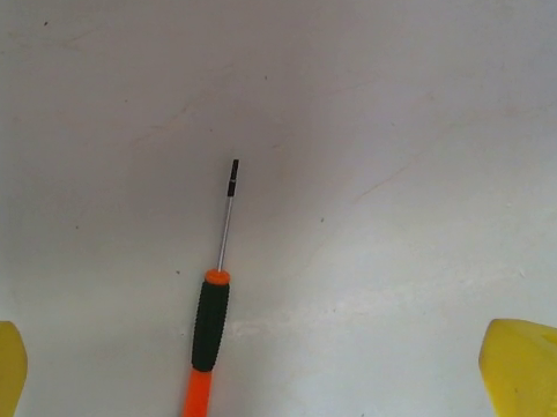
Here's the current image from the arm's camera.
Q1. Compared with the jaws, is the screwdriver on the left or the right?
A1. left

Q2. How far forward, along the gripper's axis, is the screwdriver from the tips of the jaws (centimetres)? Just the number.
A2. 8.7

